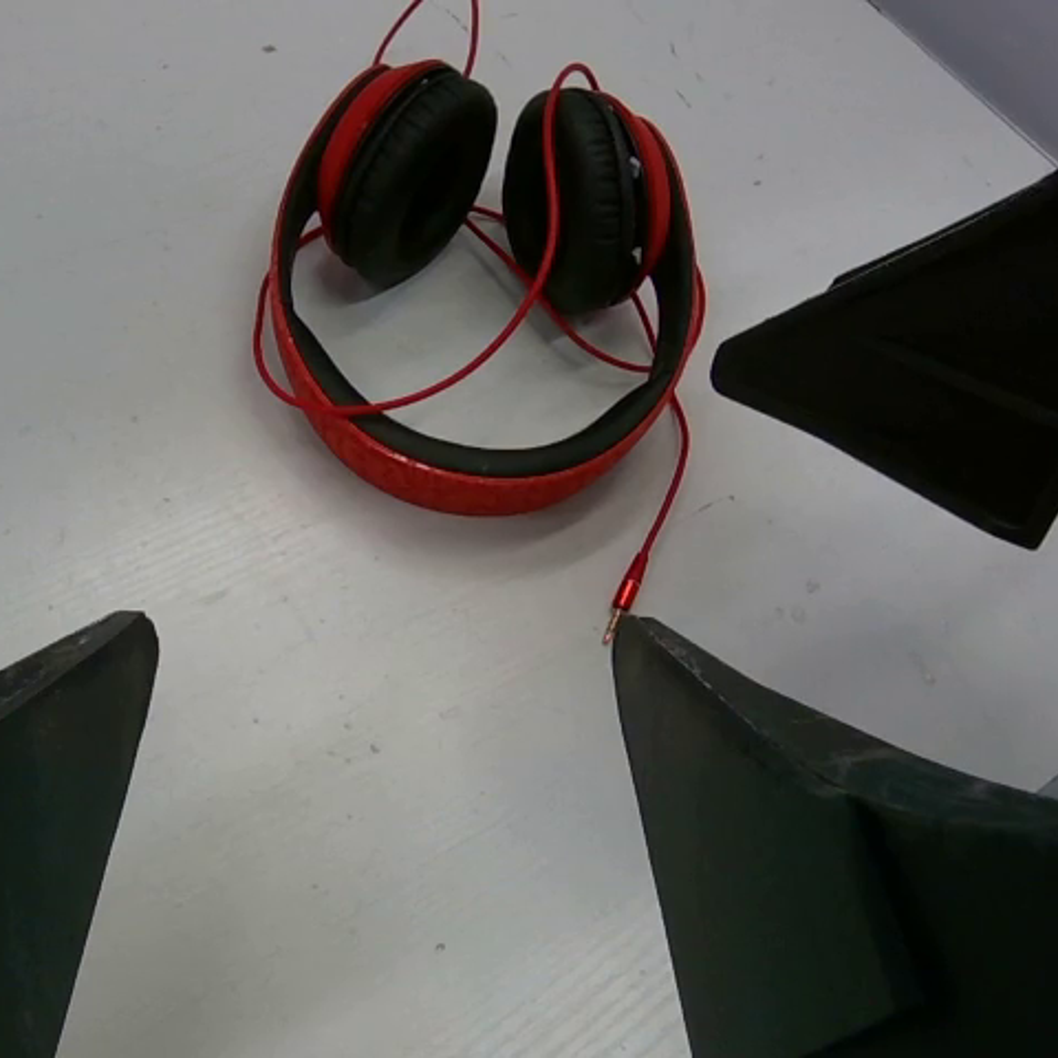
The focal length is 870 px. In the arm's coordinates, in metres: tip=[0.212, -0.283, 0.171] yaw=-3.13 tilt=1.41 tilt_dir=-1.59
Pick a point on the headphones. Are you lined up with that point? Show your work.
Headphones: at (391, 166)
Going straight down, the gripper lands at: (313, 820)
Error right in the picture ≈ 0.009 m
Error up in the picture ≈ 0.220 m
Picture right, in the arm's axes = (cos(yaw), sin(yaw)) = (cos(-3.13), sin(-3.13)) = (-1.000, -0.012)
Picture up, in the arm's axes = (-sin(yaw), cos(yaw)) = (0.012, -1.000)
Move = error right × picture right + error up × picture up = 0.009 × (-1.000, -0.012) + 0.220 × (0.012, -1.000) = (-0.006, -0.220) m
Target = tip + move = (0.212, -0.283) + (-0.006, -0.220) = (0.206, -0.503) m
Distance to move = √((-0.006)² + (-0.220)²) = 0.220 m
Lined up (within 0.02 m)? 0.220 ≥ 0.02, so no
